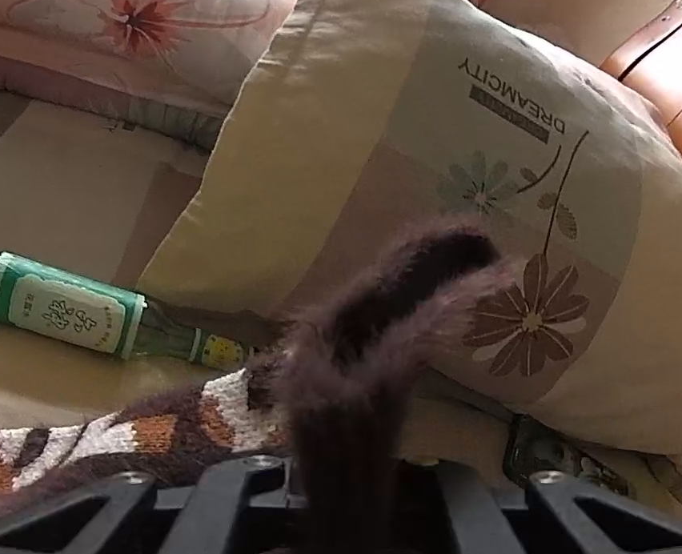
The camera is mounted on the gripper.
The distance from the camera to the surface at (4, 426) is 33 centimeters.
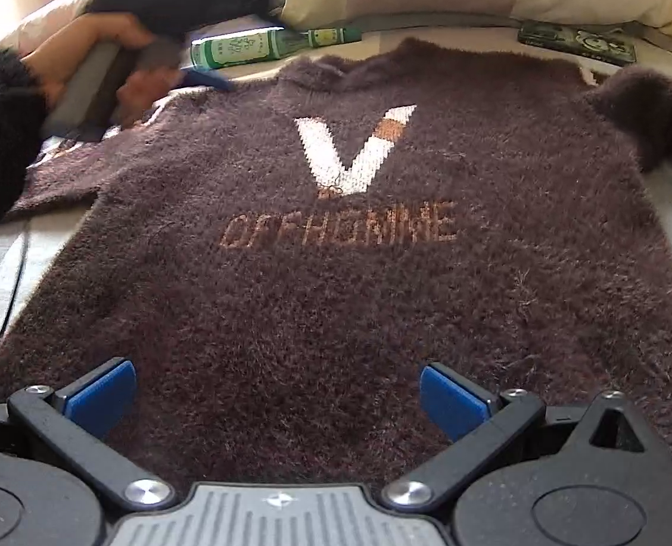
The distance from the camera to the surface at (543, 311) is 20 centimeters.
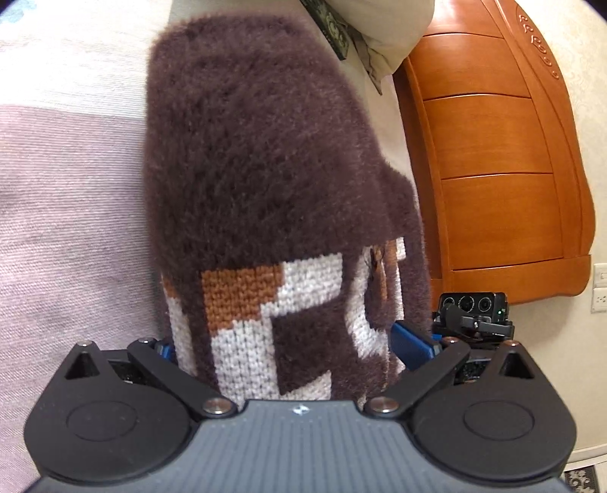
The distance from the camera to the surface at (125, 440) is 4 centimeters.
